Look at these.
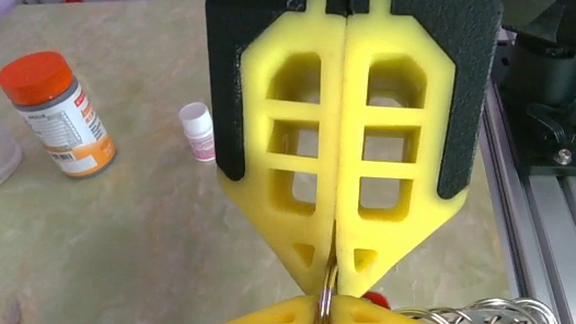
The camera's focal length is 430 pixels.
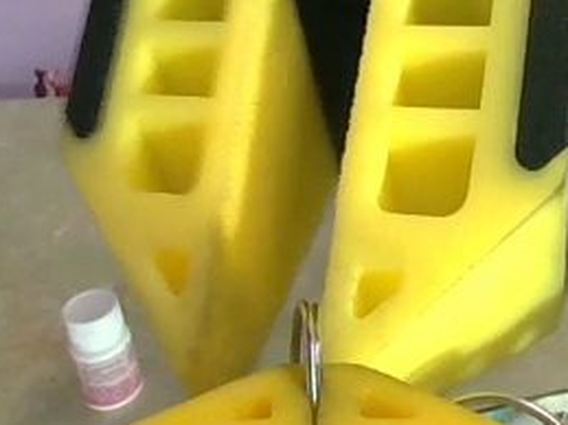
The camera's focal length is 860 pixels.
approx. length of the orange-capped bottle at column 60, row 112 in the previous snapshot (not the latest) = 11 centimetres
